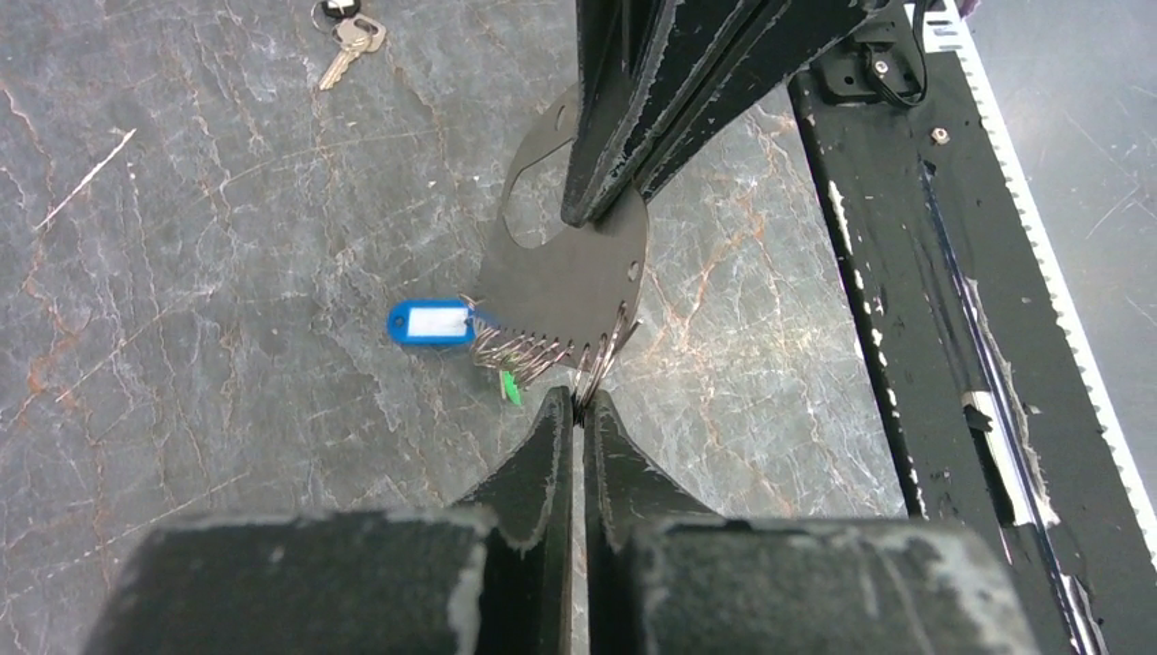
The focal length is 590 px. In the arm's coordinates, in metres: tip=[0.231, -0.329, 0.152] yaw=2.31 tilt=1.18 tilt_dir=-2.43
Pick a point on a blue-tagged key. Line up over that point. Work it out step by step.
Blue-tagged key: at (431, 321)
Going straight down, the gripper lands at: (564, 455)
Error right in the image: about -0.064 m
Error up in the image: about 0.062 m
Image right, in the arm's axes = (cos(yaw), sin(yaw)) = (cos(2.31), sin(2.31)) = (-0.674, 0.739)
Image up, in the arm's axes = (-sin(yaw), cos(yaw)) = (-0.739, -0.674)
Move = error right * image right + error up * image up = -0.064 * (-0.674, 0.739) + 0.062 * (-0.739, -0.674) = (-0.003, -0.089) m
Target = tip + move = (0.231, -0.329) + (-0.003, -0.089) = (0.228, -0.418) m
Distance to move = sqrt((-0.003)^2 + (-0.089)^2) = 0.089 m
Lined up already (within 0.02 m)? 0.089 >= 0.02, so no
